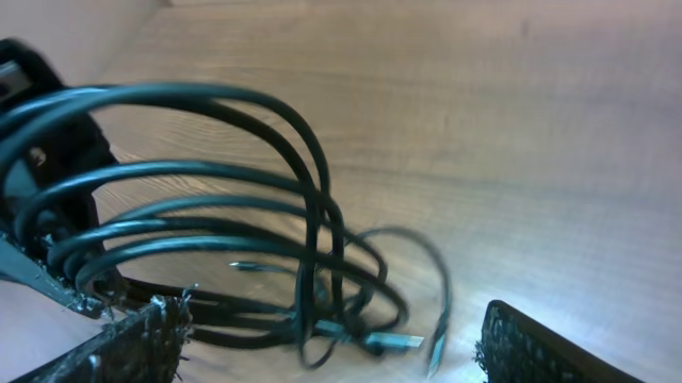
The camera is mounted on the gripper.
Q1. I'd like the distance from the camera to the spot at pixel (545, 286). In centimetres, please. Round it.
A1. About 27 centimetres

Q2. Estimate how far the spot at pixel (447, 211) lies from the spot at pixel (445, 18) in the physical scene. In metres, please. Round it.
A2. About 0.28 metres

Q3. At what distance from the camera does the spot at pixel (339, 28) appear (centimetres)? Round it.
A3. About 53 centimetres

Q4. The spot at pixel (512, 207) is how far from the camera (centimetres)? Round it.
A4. About 30 centimetres

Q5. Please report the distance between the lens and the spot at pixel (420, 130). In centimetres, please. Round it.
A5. About 38 centimetres

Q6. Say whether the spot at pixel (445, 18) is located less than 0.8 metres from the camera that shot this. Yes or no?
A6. Yes

